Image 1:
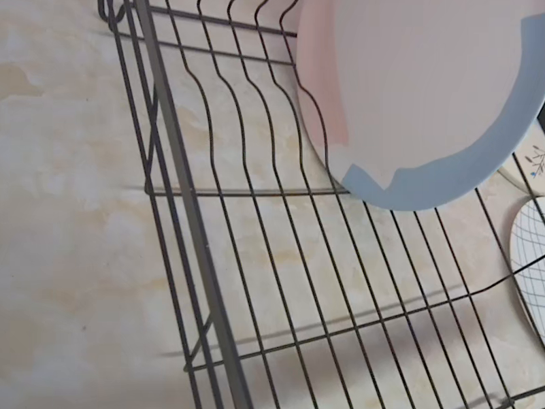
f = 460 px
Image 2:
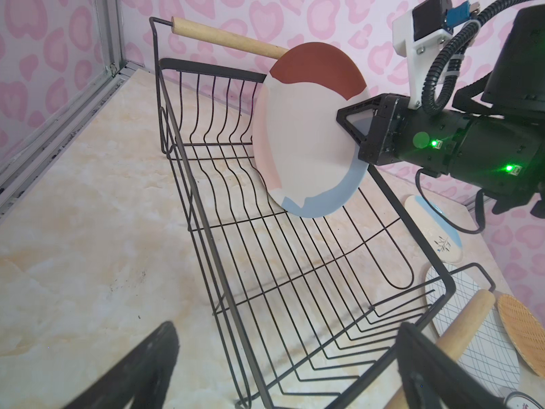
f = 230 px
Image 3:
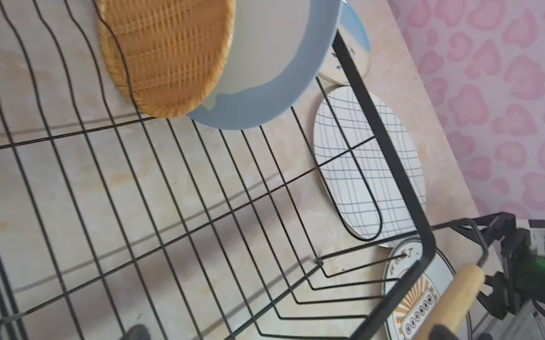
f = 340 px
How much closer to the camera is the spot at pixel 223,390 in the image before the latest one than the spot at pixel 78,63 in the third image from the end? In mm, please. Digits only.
131
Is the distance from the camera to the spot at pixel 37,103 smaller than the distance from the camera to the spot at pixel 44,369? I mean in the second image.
no
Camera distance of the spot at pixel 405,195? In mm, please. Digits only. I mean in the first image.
370
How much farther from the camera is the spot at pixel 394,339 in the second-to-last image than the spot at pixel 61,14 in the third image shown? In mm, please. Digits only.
54
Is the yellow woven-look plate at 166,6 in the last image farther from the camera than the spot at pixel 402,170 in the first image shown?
no
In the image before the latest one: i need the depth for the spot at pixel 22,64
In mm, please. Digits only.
362
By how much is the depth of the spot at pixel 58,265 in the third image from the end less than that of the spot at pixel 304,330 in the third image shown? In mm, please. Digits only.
61
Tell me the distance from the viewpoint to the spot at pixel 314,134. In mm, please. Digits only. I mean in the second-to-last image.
351
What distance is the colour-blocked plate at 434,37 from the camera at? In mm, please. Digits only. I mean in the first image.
354
